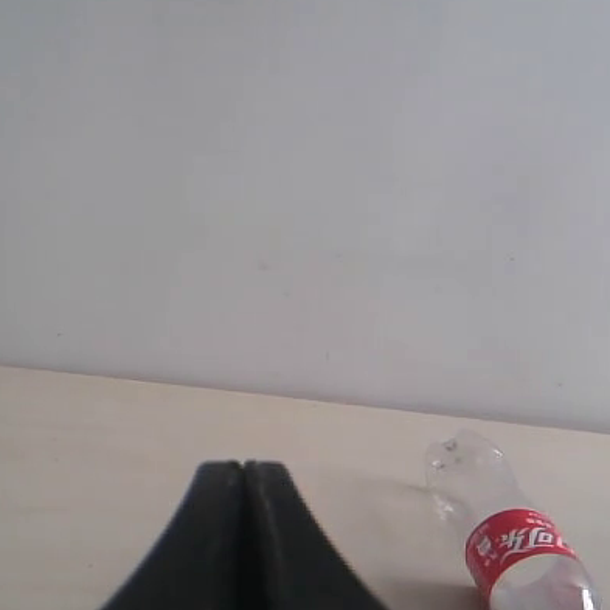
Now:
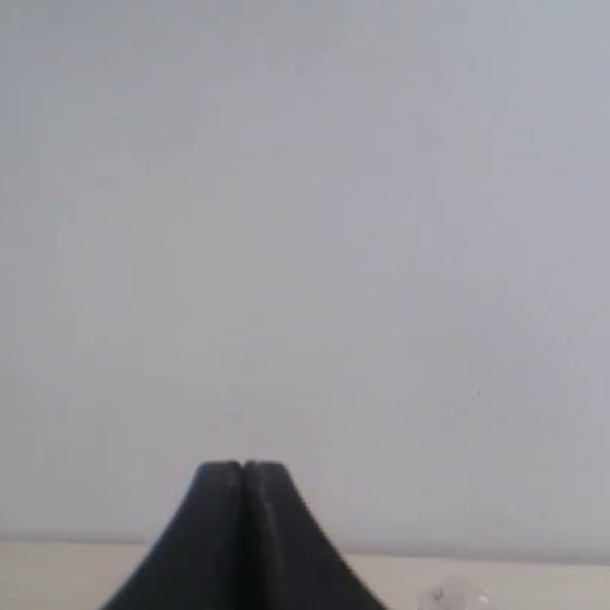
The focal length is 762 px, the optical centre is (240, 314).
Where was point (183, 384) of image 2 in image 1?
[210, 225]
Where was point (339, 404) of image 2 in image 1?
[368, 256]
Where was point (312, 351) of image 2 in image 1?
[346, 199]
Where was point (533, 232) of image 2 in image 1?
[596, 81]
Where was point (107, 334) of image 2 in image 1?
[134, 167]
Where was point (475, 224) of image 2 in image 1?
[535, 69]
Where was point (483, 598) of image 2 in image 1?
[496, 451]
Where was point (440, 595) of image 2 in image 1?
[452, 446]
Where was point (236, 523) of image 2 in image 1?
on the gripper
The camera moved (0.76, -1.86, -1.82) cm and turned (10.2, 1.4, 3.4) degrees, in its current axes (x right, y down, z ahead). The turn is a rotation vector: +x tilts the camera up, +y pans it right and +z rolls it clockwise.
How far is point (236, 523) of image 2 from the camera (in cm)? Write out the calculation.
Same point in image 1: it moves with the camera, so can't triangulate
Estimated depth: about 9.6 cm
